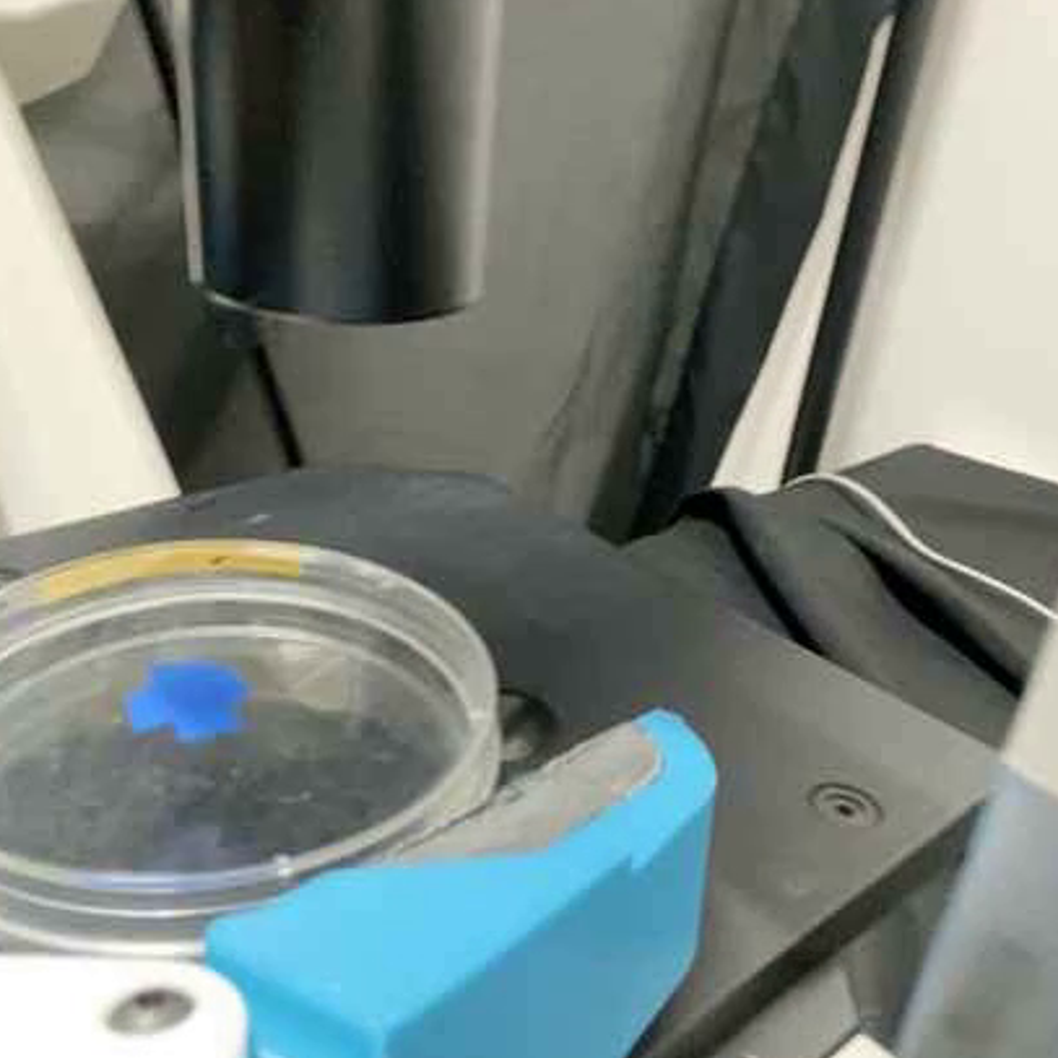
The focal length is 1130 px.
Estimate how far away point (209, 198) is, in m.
0.175
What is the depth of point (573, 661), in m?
0.243
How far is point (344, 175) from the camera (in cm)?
16.6
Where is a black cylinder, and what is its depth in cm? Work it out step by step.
Location: (336, 89)
Edges: (188, 148), (490, 148)
Size in the image = 490 − 188 = 302 px
Actual size ≈ 4.6 cm
Depth = focal length × actual size / size in the image = 1130 × 4.6 / 302 = 17.2 cm
